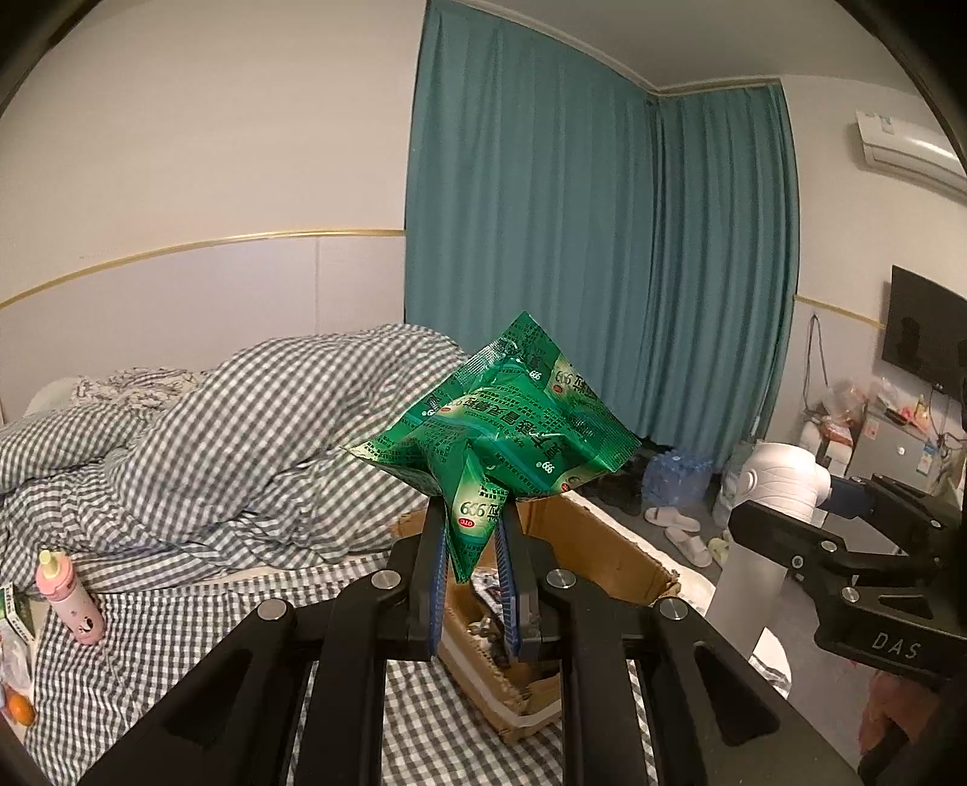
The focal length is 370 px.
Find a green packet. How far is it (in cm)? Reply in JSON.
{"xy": [515, 421], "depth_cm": 10.2}
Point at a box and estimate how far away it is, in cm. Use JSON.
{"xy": [518, 702], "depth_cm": 22.9}
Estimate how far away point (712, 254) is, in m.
1.624
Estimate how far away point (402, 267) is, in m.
1.295
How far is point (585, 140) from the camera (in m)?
1.460
